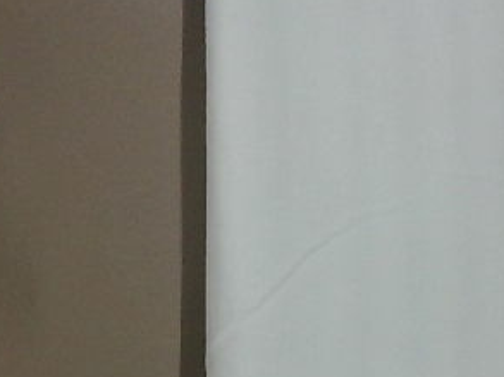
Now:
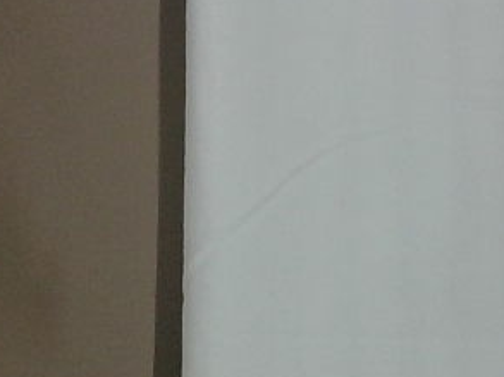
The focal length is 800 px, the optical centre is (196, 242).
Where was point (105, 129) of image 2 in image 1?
[140, 344]
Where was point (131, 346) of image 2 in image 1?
out of view
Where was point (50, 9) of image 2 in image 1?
[91, 248]
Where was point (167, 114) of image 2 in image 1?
[192, 326]
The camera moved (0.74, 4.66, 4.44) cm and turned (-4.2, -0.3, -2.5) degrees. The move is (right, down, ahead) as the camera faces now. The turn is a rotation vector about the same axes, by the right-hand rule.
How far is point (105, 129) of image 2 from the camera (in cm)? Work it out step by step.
Match in image 1: (140, 344)
Lens distortion: small
Without the rotation = (140, 344) rotated by (4.2, 0.3, 2.5) degrees = (141, 282)
Disparity in y = 282 - 129 = 153 px
Pixels from centre = 282 - 242 = 40 px
Depth = (focal length × move down - pixels from centre × move ahead) / disparity = (800 × 4.66 - 40 × 4.44) / 153 = (3728 - 177.6) / 153 = 3550.4 / 153 = 23.2 cm
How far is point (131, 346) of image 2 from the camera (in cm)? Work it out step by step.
Match in image 1: out of view, so can't triangulate
Depth ≈ 23.5 cm
